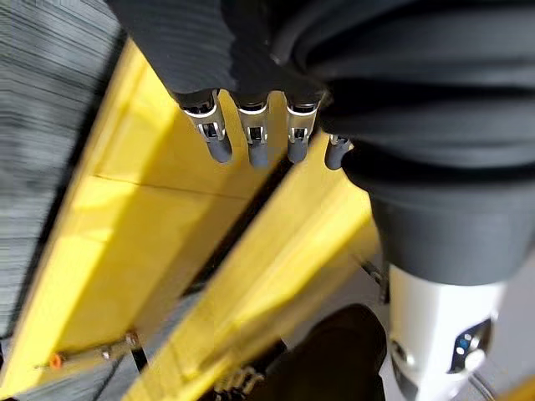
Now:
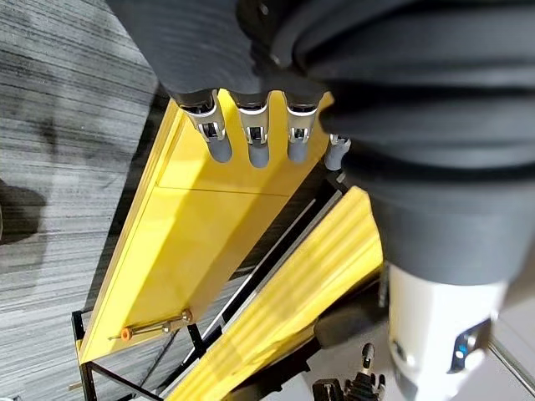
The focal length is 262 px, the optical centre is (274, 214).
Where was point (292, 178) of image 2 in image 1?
[251, 181]
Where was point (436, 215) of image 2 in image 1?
on the gripper
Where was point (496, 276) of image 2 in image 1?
on the gripper
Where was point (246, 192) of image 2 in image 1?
[202, 193]
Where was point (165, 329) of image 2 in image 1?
[105, 354]
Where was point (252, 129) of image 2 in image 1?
on the gripper
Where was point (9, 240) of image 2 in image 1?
out of view
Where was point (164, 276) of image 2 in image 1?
[105, 289]
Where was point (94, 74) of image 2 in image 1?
[29, 53]
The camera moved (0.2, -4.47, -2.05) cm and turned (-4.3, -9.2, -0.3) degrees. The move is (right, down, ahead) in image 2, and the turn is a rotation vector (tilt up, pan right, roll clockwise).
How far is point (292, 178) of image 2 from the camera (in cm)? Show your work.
Match in image 1: (251, 181)
Lens distortion: small
Without the rotation = (251, 181) rotated by (4.3, 9.2, 0.3) degrees = (293, 161)
Shift in y = 161 − 178 = -17 px
Pixels from centre = 161 − 214 = -53 px
Depth = (focal length × move down − pixels from centre × move ahead) ÷ shift = (262 × (-4.47) − (-53) × (-2.05)) ÷ (-17) = (-1171.14 − 108.65) ÷ (-17) = -1279.79 ÷ (-17) = 75.3 cm
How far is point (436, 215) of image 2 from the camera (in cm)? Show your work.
Match in image 1: it moves with the camera, so can't triangulate
Estimated depth ≈ 5.8 cm
